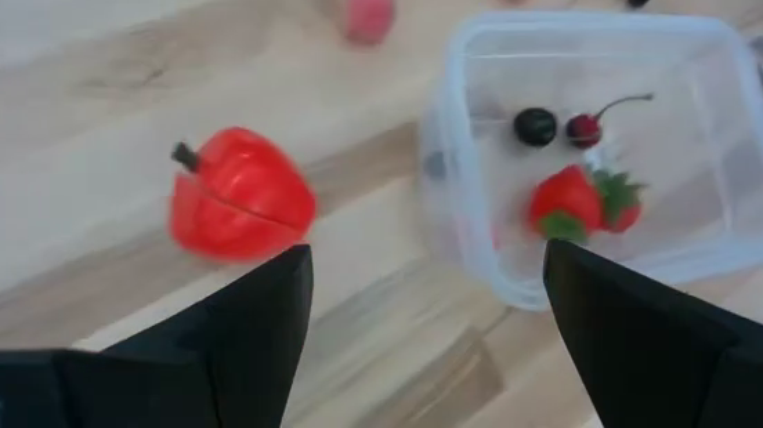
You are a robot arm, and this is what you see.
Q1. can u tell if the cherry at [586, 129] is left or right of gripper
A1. Right

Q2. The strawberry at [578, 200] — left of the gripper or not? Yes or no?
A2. No

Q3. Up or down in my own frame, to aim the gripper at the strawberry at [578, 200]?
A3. Down

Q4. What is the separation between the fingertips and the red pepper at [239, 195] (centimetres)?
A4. 9.6 centimetres

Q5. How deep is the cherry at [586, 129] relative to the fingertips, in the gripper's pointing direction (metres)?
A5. 0.173 metres

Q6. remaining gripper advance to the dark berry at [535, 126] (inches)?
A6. 6.2 inches

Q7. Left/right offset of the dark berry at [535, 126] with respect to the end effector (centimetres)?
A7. Right by 7.6 centimetres

